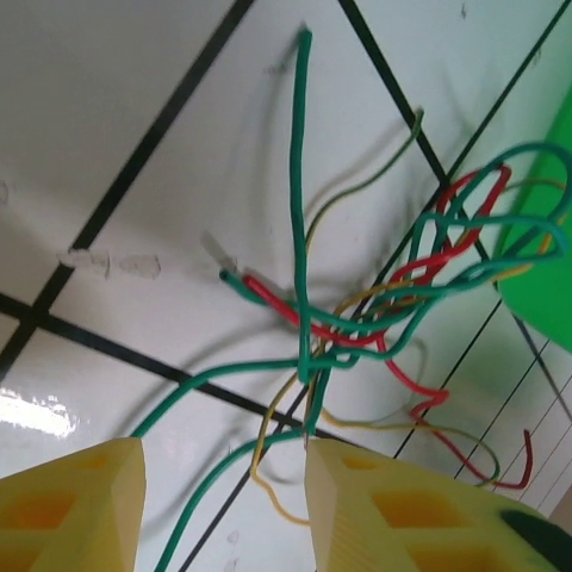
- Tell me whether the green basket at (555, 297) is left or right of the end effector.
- right
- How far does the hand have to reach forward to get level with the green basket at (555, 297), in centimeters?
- 9.9 cm
